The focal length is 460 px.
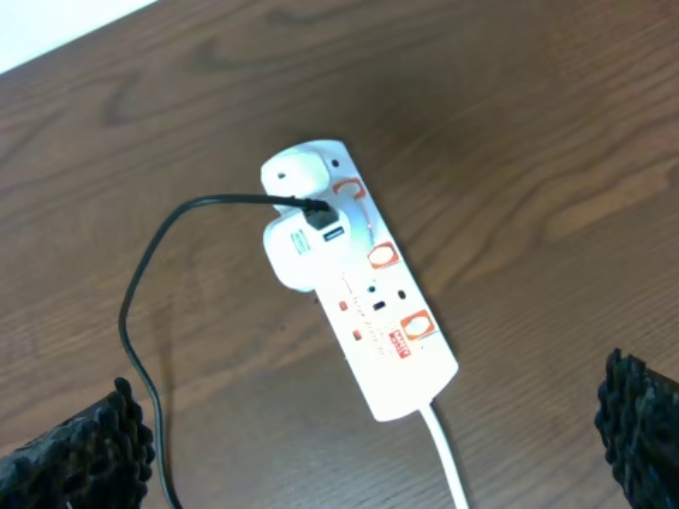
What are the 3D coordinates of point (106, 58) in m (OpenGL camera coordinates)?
(-0.210, 0.177, -0.420)

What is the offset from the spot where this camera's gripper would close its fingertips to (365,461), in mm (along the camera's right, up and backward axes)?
(15, -109, -222)

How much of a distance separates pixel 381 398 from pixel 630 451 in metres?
0.229

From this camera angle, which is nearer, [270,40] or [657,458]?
[657,458]

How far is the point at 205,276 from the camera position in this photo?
1.190 feet

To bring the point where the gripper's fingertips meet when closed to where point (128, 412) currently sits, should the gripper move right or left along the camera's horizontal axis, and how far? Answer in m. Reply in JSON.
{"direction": "left", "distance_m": 0.044}

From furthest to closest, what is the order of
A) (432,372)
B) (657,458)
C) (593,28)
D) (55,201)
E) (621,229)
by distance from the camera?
(55,201) → (593,28) → (621,229) → (432,372) → (657,458)

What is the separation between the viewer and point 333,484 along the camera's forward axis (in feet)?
1.038

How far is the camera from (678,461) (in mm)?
69

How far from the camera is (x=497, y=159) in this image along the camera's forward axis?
35.1 centimetres

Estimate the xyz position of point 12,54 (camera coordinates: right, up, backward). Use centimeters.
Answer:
(-29.7, 18.2, -42.4)

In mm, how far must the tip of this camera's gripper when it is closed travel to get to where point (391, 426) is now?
242

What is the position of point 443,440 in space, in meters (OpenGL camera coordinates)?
(0.069, -0.123, -0.301)

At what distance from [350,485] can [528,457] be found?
122 mm

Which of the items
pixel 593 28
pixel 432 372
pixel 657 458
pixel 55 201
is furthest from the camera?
pixel 55 201

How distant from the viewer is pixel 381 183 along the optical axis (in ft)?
1.177

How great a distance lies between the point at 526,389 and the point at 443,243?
11.8 cm

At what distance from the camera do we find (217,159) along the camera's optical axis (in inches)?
15.08

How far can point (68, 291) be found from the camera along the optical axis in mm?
376

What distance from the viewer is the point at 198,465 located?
0.332 metres

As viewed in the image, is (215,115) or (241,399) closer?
(241,399)

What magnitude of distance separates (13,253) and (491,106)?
16.20 inches

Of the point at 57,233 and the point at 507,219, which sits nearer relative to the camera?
the point at 507,219

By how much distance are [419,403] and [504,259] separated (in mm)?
122

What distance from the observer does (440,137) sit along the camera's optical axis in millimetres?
361

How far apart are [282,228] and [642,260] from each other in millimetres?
258

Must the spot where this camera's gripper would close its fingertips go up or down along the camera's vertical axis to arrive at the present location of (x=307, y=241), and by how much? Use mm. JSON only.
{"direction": "up", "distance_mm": 43}
